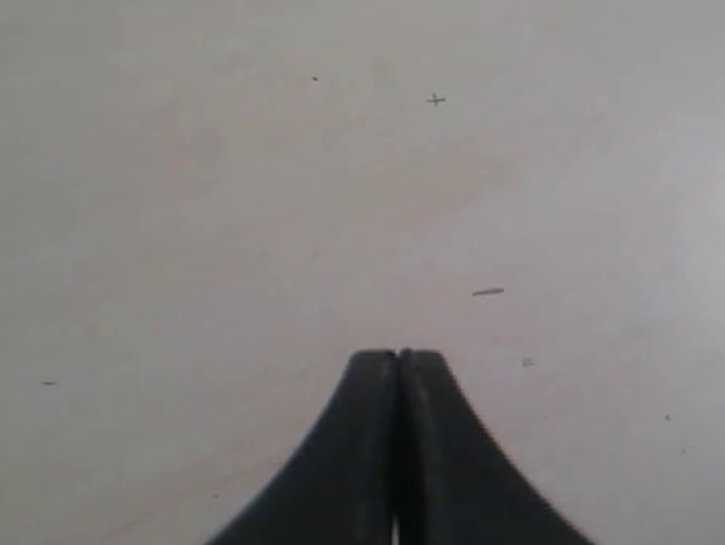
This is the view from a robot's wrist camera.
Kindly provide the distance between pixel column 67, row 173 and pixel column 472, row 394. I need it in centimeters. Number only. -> 18.2
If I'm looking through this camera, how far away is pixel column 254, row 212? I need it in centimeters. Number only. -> 32.9
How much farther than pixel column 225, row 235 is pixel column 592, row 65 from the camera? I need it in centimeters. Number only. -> 8.9
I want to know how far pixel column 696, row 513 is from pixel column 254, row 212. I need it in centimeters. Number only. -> 19.9
